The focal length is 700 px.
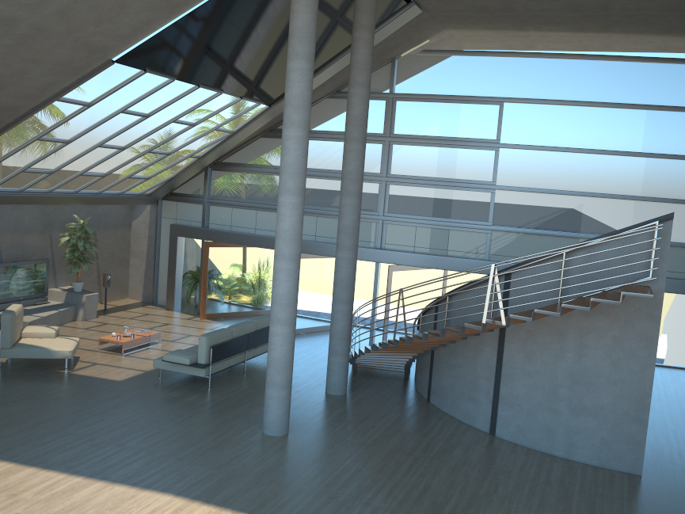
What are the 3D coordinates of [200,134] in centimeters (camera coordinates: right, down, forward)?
(-308, -267, 1539)

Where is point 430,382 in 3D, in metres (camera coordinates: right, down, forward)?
(1.54, 2.19, 12.23)

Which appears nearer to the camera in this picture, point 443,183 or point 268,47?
point 268,47

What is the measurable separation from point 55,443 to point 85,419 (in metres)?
0.95

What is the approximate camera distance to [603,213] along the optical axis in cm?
1455

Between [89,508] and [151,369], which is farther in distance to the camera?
[151,369]

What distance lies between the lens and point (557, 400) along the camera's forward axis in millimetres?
10024

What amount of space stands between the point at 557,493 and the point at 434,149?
8.55m

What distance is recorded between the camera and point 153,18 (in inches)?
393

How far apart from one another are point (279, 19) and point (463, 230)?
6263 millimetres

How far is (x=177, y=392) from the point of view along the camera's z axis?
11828 mm

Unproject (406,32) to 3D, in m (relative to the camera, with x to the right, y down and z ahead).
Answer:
(1.31, -4.59, 14.33)

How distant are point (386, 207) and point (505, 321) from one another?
6932 millimetres

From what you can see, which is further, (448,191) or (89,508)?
(448,191)

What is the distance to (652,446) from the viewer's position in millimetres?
10777

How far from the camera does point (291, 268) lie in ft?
32.5

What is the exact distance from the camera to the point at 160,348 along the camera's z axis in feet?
48.0

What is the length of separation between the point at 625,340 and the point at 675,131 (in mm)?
6607

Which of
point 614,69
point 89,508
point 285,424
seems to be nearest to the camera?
point 89,508

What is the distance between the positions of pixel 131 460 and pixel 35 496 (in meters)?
1.33

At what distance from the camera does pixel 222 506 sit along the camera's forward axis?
7.88 metres

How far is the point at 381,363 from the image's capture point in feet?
44.5

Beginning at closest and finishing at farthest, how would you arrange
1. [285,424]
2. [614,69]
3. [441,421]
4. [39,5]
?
1. [39,5]
2. [285,424]
3. [441,421]
4. [614,69]
